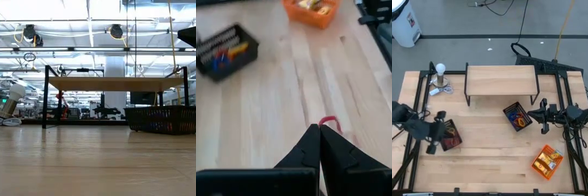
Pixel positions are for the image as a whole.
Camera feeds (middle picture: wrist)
If I'm looking through this camera, how far away is the point at (361, 111) (cm)?
I'd estimate 38.2cm.

how far is the point at (302, 147) from the point at (309, 134) in real life
In cm, please.
About 1.6cm, straight-line.

If I'm looking through this camera, how far away is the point at (242, 69) (cm)?
Approximately 46.8cm.

Does the camera see the point at (275, 52) at a greater distance than the point at (377, 108)? Return a boolean.
True

How far does the point at (309, 134) lie from the point of view of this shot (cm)?
Roughly 8.9cm from the viewpoint.

Which object lies further away from the lens, the point at (302, 147) or the point at (313, 19)?
The more distant is the point at (313, 19).

Report the point-to-point distance between the point at (377, 108) and the point at (275, 52). In cm, please.
I'd say 29.7cm.

